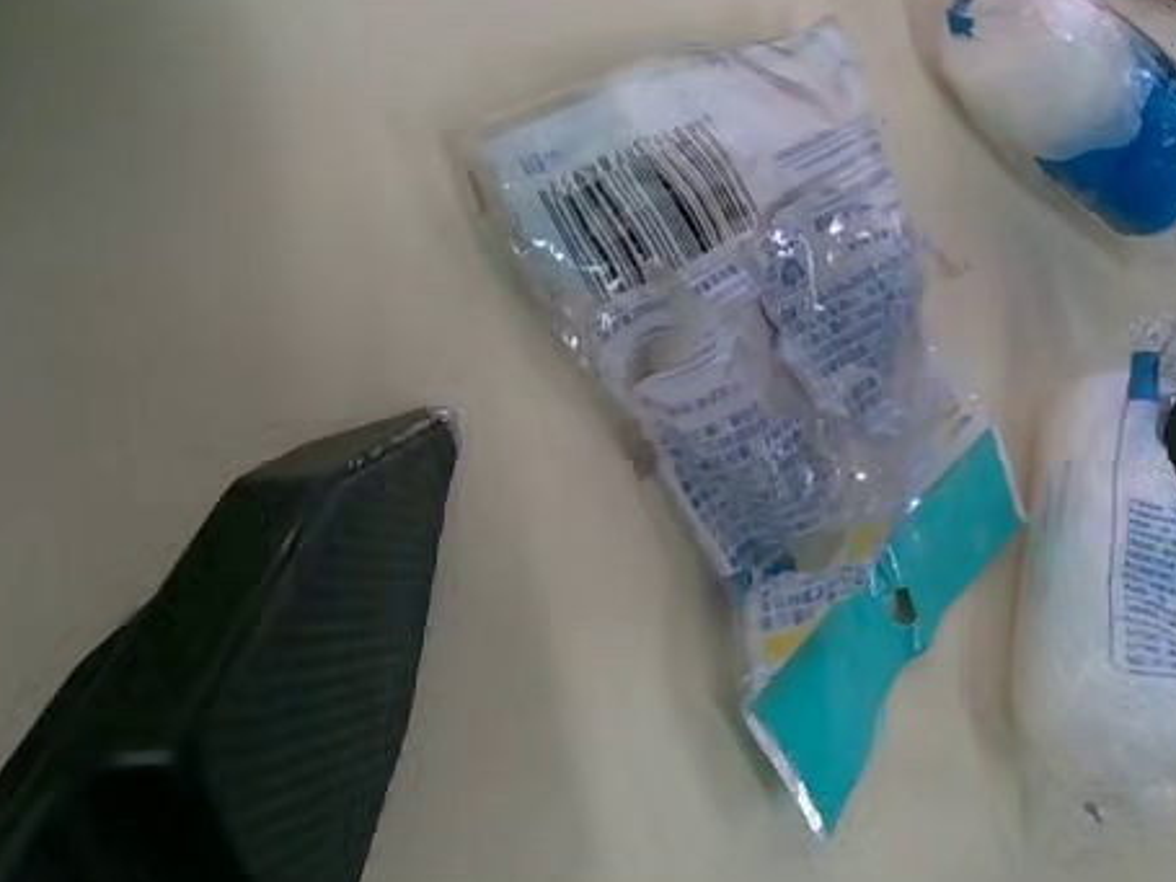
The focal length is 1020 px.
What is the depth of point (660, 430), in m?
0.115
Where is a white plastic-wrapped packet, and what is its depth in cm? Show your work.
Position in the image: (1081, 102)
Endpoints: (1061, 192), (1167, 54)
Size in pixels = √((1167 − 1061)² + (192 − 54)²) = 174 px
Actual size ≈ 3.1 cm
Depth = focal length × actual size ÷ size in pixels = 1020 × 3.1 ÷ 174 = 18.2 cm
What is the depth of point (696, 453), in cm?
11.7
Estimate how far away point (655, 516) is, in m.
0.116
